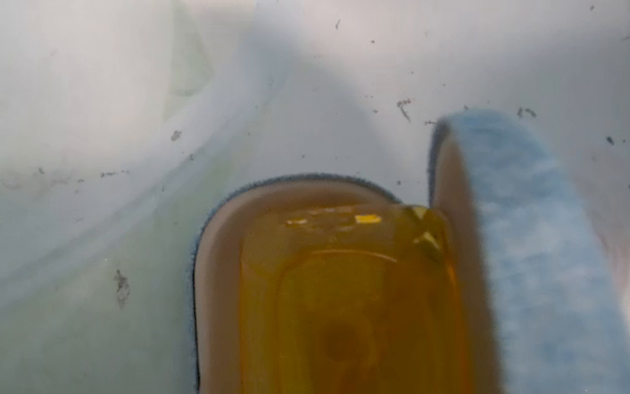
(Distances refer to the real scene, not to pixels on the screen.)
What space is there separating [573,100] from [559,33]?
0.087 ft

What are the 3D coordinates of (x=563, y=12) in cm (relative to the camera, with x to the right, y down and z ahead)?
(9.6, -7.1, 21.0)

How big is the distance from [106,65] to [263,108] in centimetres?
4.6

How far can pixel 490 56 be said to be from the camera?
18.2 centimetres

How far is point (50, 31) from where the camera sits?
9.7 centimetres

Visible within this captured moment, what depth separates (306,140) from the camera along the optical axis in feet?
0.437

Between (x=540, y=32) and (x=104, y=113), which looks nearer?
(x=104, y=113)

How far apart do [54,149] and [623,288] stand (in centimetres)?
20.6

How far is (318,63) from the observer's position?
0.140 m

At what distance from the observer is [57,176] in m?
0.093

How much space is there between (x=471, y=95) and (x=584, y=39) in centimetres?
7.2

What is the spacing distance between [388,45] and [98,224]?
11.1 centimetres

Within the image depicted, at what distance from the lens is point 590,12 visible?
219mm

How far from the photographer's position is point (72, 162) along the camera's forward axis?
95 mm

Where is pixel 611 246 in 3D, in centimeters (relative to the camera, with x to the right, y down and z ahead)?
(10.6, 1.7, 19.8)

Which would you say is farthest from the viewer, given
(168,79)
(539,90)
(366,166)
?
(539,90)

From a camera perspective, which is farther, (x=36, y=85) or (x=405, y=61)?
(x=405, y=61)

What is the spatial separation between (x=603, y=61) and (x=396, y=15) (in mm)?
104

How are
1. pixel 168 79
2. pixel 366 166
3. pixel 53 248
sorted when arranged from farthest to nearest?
pixel 366 166, pixel 168 79, pixel 53 248

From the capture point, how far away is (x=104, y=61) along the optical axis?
10.3cm

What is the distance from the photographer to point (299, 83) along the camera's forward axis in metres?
0.135

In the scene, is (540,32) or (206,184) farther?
(540,32)

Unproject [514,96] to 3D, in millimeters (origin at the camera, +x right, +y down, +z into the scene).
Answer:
(70, -35, 185)
